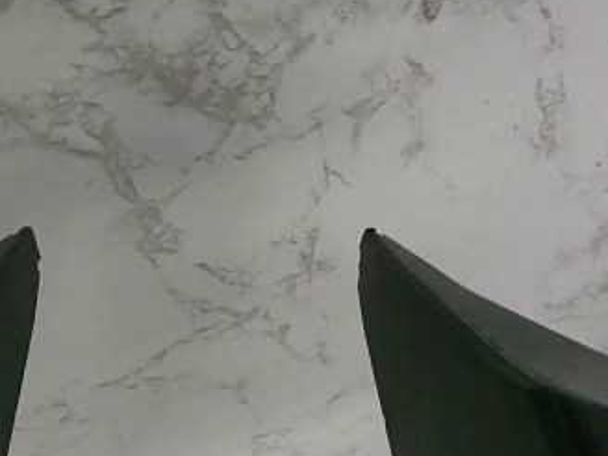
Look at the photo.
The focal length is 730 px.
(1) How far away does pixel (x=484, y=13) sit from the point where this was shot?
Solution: 20.6 cm
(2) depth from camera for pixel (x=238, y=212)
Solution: 20.8 cm
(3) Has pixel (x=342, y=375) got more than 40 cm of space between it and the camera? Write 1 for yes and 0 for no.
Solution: 0
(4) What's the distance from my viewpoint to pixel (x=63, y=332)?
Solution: 20.4 cm
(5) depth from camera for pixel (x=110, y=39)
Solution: 15.3 cm
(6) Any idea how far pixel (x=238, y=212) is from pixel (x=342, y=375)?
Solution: 11.3 cm
